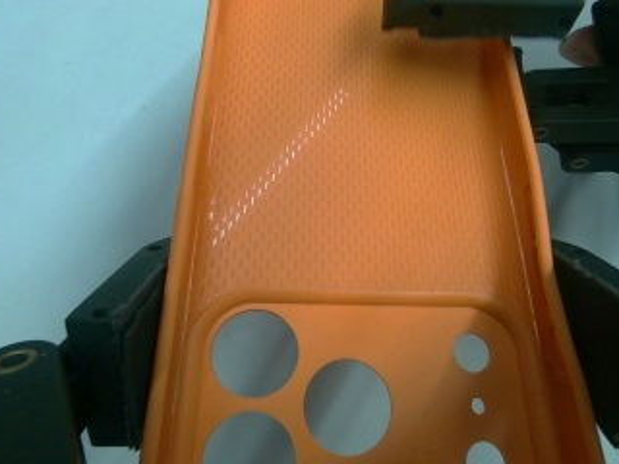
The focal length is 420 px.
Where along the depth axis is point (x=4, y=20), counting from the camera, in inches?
7.4
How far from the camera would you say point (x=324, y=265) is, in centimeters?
8.2
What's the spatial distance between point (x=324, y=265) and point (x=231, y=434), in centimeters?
8.8
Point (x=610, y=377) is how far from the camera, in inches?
2.6
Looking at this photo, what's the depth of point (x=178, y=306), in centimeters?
7.4
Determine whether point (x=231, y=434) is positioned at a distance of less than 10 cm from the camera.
No.
